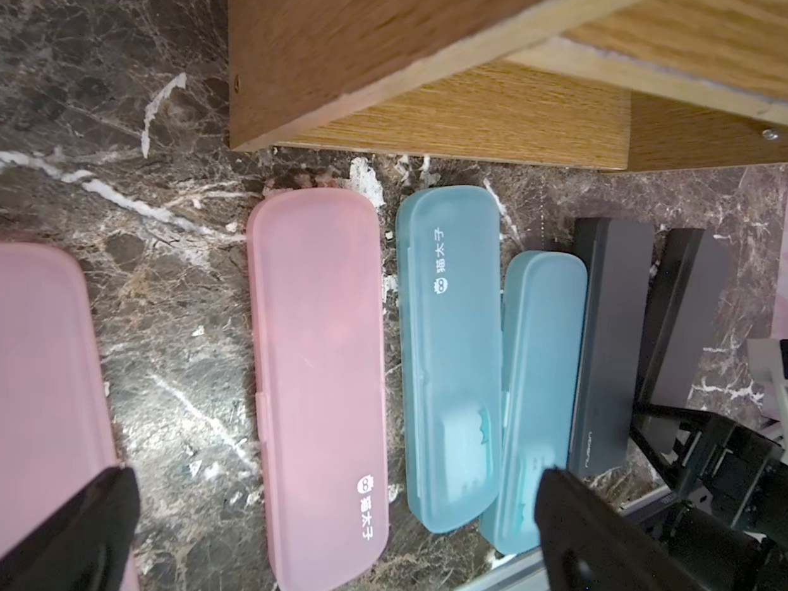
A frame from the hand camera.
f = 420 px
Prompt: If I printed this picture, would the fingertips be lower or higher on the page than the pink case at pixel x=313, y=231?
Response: Lower

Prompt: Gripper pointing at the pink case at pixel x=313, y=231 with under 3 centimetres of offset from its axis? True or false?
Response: True

